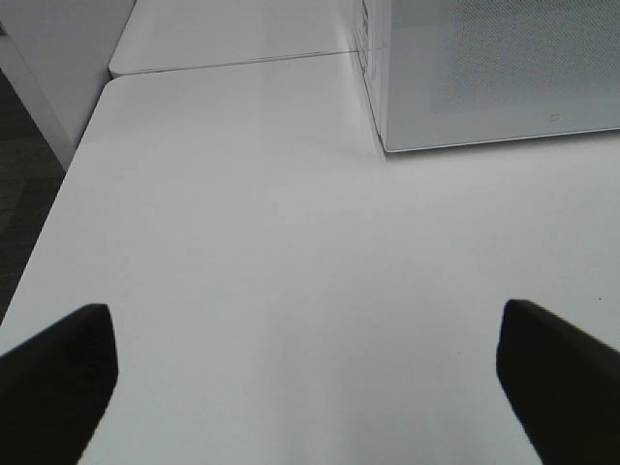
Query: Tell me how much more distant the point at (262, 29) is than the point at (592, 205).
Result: 0.299 m
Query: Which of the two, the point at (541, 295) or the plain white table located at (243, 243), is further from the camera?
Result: the plain white table located at (243, 243)
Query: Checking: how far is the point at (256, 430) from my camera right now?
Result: 0.350 m
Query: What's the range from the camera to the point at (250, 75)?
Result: 0.680 m
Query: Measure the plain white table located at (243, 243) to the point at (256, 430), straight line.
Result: 0.178 m
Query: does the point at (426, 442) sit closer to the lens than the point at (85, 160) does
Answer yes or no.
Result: yes
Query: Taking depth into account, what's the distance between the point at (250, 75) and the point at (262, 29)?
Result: 0.132 m
